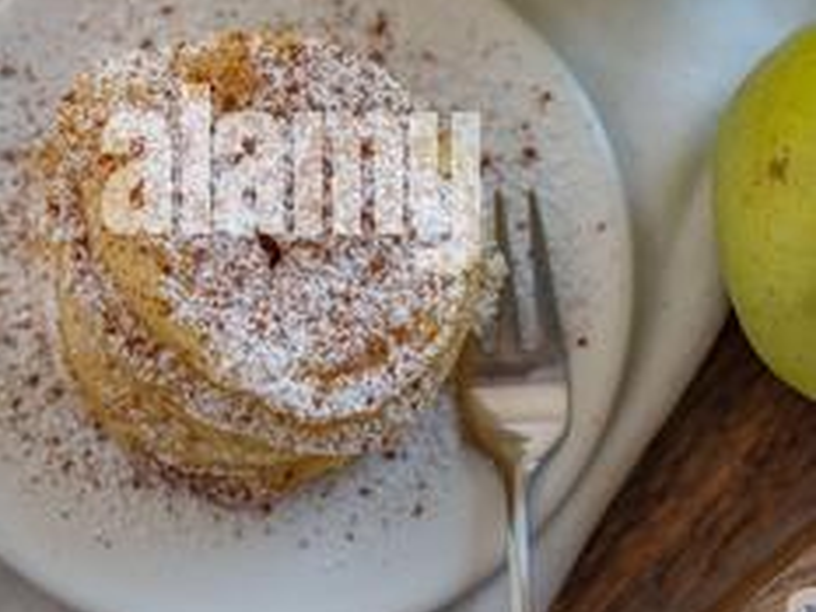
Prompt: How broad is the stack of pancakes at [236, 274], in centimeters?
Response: 8.9 centimeters

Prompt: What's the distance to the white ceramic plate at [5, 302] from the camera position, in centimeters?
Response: 64.0 centimeters

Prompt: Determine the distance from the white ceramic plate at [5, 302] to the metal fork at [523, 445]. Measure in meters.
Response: 0.111 meters

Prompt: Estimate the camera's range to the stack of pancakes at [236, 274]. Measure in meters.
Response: 0.595 meters

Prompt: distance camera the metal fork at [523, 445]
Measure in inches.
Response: 24.7 inches

